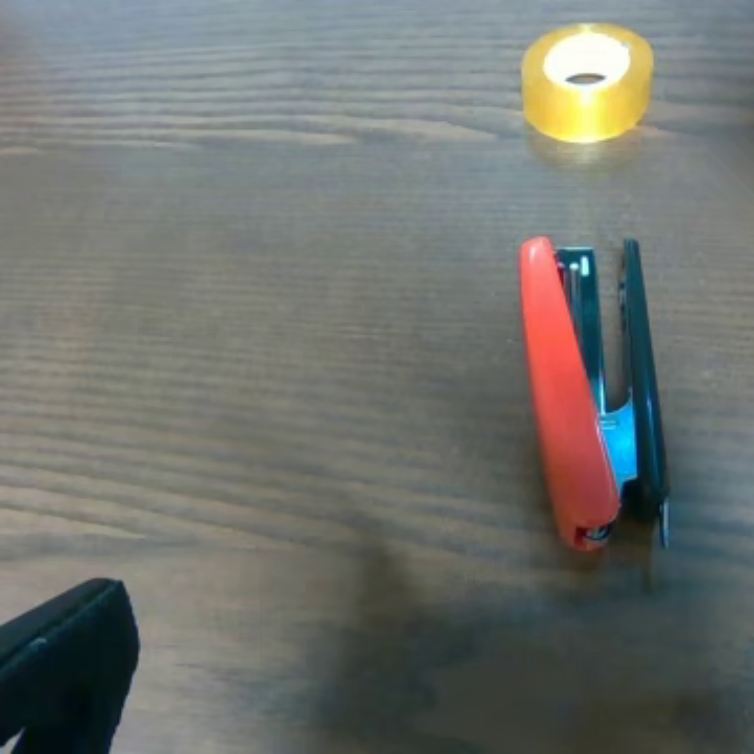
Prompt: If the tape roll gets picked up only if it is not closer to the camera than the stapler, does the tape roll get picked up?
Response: yes

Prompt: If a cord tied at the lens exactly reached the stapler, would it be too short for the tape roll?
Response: yes

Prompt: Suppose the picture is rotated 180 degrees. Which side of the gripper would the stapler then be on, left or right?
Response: left

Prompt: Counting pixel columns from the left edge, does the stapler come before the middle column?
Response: no

